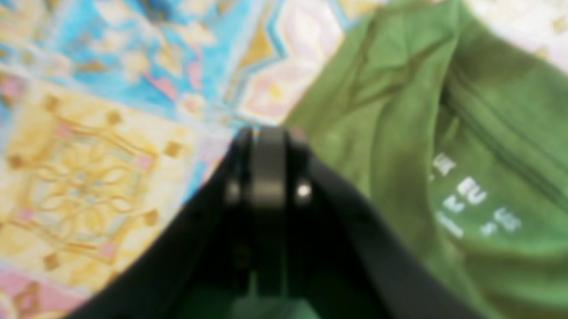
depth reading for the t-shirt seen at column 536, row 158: 6.8in
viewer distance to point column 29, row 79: 7.7in
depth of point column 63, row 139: 7.5in
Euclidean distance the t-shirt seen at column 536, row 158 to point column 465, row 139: 1.2in
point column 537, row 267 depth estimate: 6.2in
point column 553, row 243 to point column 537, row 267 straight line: 0.5in
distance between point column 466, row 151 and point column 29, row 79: 8.3in
